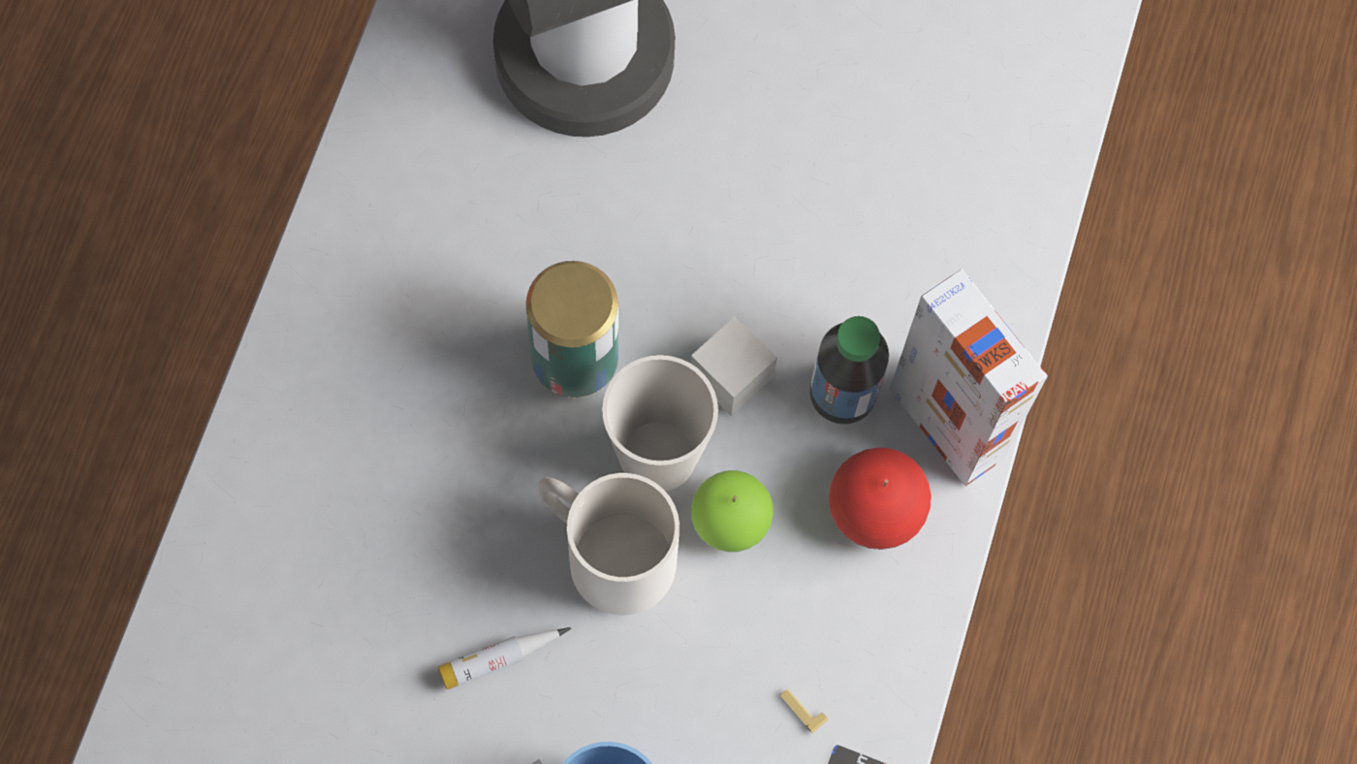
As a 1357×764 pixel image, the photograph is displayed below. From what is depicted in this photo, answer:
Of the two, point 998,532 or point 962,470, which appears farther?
point 998,532

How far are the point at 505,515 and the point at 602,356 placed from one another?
0.144 meters

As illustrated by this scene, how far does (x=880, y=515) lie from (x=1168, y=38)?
1.436 meters

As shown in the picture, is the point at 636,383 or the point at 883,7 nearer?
the point at 636,383

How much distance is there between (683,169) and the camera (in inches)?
72.58

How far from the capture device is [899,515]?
1691mm

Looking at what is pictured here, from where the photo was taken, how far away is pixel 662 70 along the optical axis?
6.011 feet

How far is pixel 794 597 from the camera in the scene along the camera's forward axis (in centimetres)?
173.4

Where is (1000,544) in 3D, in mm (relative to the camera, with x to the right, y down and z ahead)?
(373, 188, 2724)

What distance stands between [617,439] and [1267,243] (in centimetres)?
137.7

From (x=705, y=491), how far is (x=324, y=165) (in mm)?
407

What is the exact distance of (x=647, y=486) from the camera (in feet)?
5.449

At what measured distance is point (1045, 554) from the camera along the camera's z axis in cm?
272.2

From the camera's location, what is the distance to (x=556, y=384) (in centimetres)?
175.4

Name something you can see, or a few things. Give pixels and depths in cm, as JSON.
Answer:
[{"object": "hex key", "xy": [803, 713], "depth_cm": 170.0}, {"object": "block", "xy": [735, 365], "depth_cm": 174.4}]

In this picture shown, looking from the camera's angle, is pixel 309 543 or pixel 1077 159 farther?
pixel 1077 159

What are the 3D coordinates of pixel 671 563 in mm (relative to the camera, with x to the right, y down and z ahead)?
(-5, 129, 1664)

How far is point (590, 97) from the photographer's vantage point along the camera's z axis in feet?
5.981
